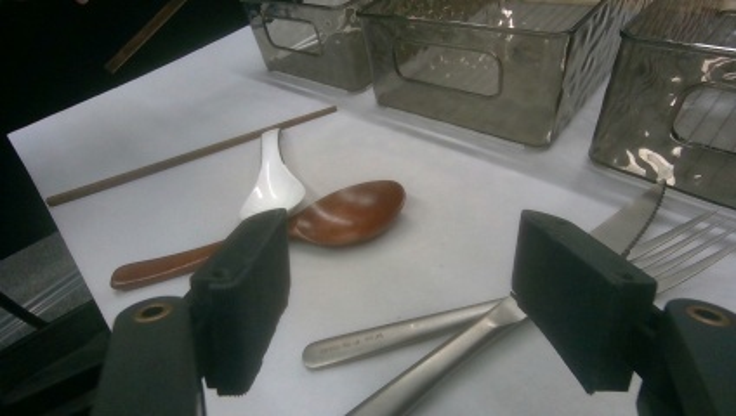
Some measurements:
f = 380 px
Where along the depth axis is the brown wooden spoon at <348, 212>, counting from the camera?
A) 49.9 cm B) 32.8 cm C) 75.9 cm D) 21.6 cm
D) 21.6 cm
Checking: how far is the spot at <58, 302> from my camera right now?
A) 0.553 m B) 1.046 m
B) 1.046 m
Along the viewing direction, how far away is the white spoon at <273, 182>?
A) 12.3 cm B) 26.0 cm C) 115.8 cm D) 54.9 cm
B) 26.0 cm
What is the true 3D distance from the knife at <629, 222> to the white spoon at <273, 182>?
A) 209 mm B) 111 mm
A) 209 mm
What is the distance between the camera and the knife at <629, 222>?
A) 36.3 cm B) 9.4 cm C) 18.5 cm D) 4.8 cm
C) 18.5 cm
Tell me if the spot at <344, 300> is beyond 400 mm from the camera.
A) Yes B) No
B) No
